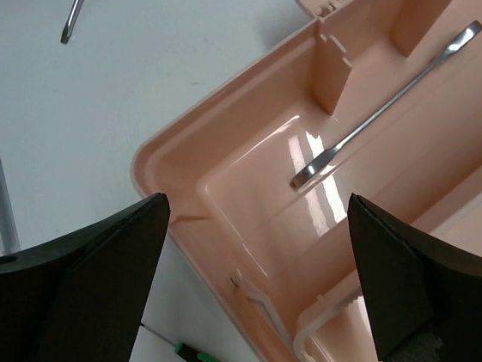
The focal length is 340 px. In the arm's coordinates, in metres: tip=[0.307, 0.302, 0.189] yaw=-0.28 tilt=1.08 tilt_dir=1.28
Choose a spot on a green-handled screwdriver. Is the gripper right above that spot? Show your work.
Green-handled screwdriver: at (184, 349)
Going straight down, the gripper lands at: (260, 217)
Error right in the image ≈ -0.066 m
Error up in the image ≈ -0.117 m
Image right, in the arm's axes = (cos(yaw), sin(yaw)) = (cos(-0.28), sin(-0.28)) = (0.961, -0.276)
Image up, in the arm's axes = (-sin(yaw), cos(yaw)) = (0.276, 0.961)
Move = error right · image right + error up · image up = -0.066 · (0.961, -0.276) + (-0.117) · (0.276, 0.961) = (-0.096, -0.094) m
Target = tip + move = (0.307, 0.302) + (-0.096, -0.094) = (0.211, 0.208) m
Length of the move = √((-0.096)² + (-0.094)²) = 0.134 m
Lined up (within 0.02 m)? 0.134 ≥ 0.02, so no
